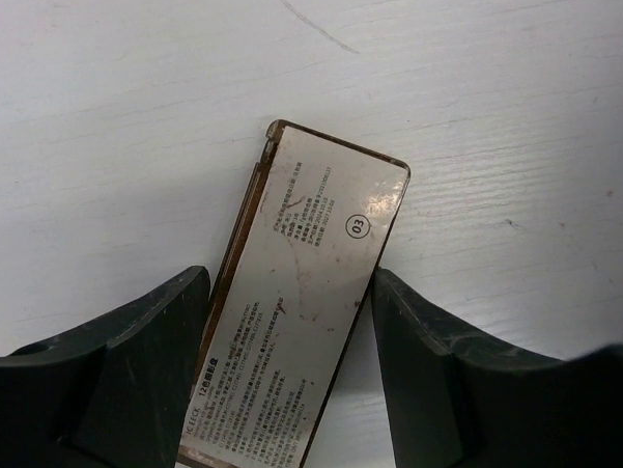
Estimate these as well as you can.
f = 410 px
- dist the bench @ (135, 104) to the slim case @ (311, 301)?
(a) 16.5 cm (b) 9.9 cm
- b
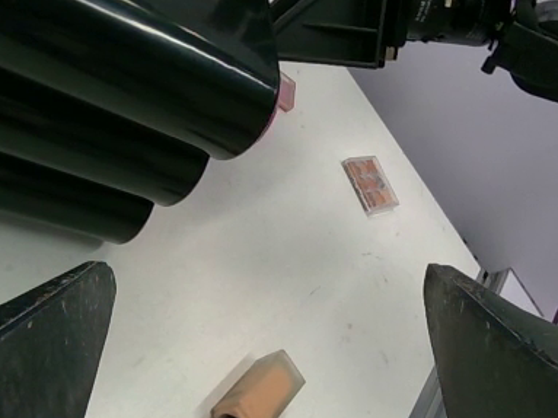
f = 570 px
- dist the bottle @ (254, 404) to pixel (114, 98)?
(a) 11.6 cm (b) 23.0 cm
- b
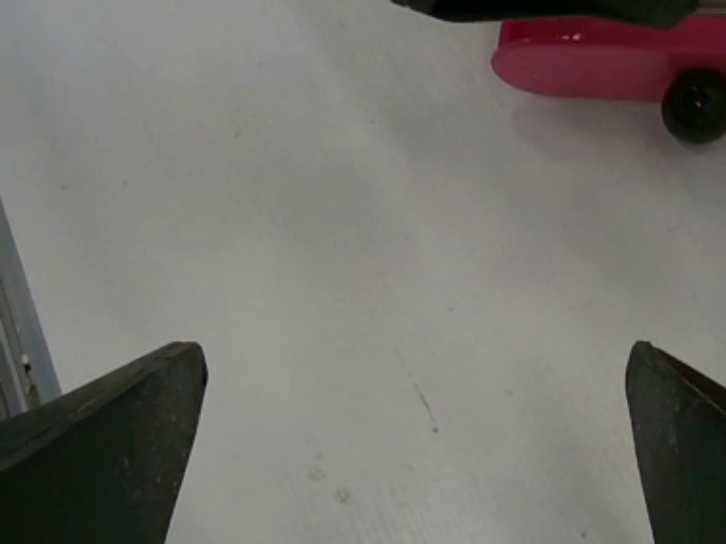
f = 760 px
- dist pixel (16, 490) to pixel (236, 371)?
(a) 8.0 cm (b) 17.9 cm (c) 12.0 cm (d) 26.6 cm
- d
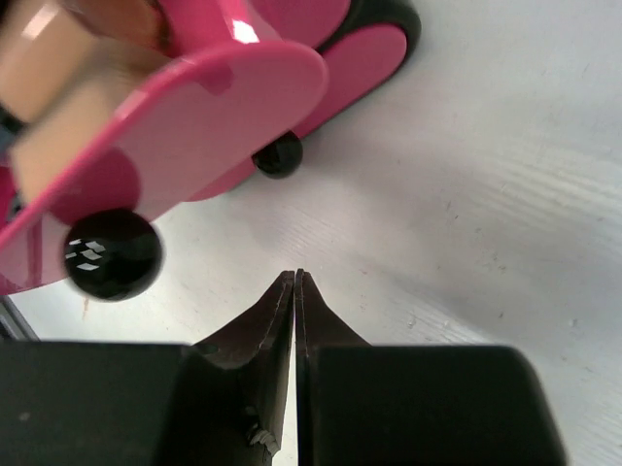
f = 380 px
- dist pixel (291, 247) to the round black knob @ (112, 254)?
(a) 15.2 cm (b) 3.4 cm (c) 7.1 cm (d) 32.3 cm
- a
